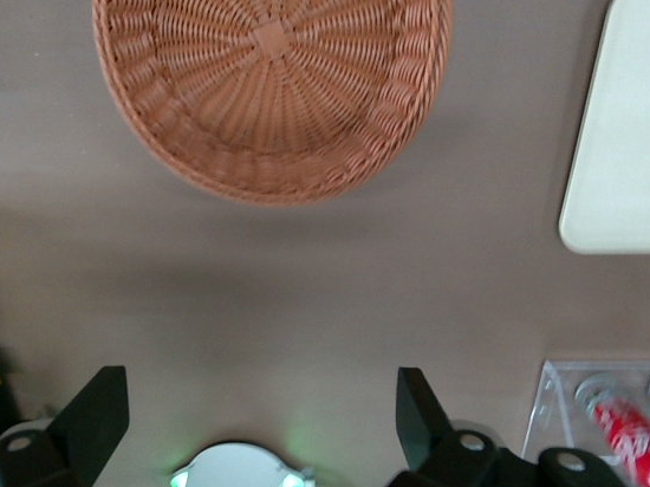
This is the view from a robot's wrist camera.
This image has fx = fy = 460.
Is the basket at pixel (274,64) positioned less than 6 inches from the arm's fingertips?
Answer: no
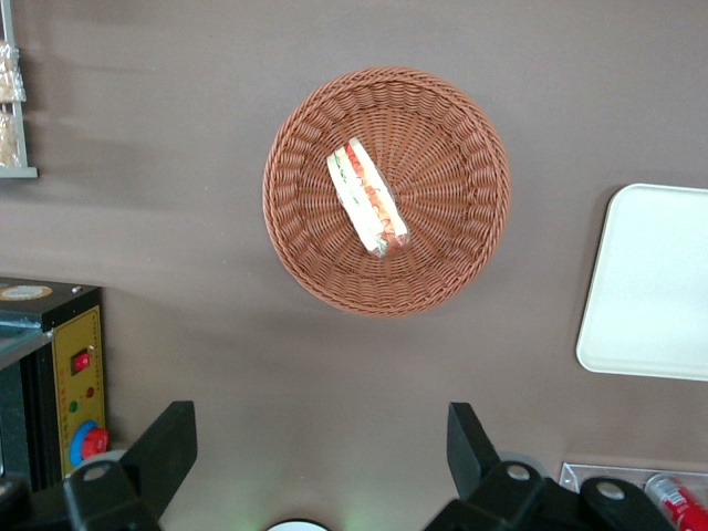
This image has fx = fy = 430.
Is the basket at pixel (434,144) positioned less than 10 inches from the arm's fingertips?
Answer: no
